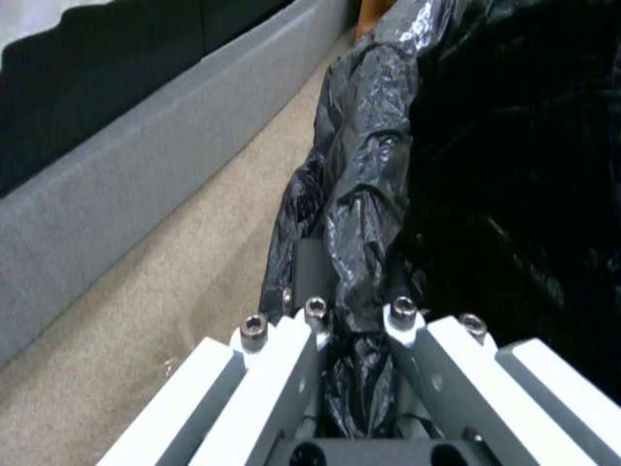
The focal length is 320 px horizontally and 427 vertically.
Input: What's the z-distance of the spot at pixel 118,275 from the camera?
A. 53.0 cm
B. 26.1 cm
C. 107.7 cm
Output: A.
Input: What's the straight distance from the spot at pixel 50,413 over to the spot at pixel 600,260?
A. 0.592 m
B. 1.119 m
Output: A.
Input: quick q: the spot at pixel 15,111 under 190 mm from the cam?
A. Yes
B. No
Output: B.
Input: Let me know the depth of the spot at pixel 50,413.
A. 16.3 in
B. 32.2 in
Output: A.
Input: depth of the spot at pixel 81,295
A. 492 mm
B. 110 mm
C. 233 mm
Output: A.
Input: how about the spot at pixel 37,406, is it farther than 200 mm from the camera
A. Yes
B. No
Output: A.
